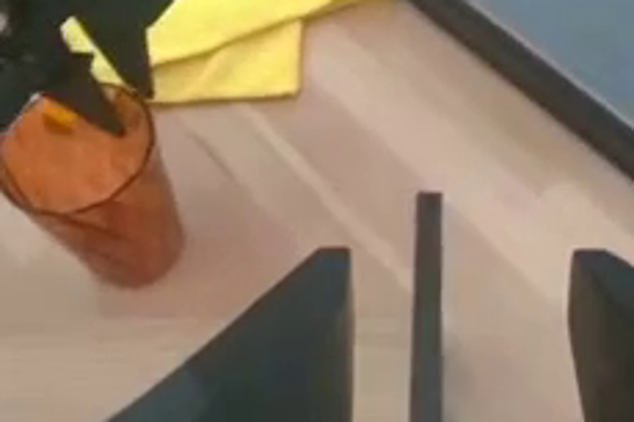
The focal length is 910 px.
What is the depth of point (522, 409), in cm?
51.3
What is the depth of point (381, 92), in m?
0.647
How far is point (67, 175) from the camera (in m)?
0.514
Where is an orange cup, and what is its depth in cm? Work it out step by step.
Location: (75, 172)
Opposite edges: (22, 212), (163, 171)
Span in pixels = √((163 − 22)² + (212 − 171)²) = 147 px
Physical span ≈ 7.6 cm
Distance from the camera = focal length × physical span / span in pixels = 910 × 7.6 / 147 = 47.0 cm
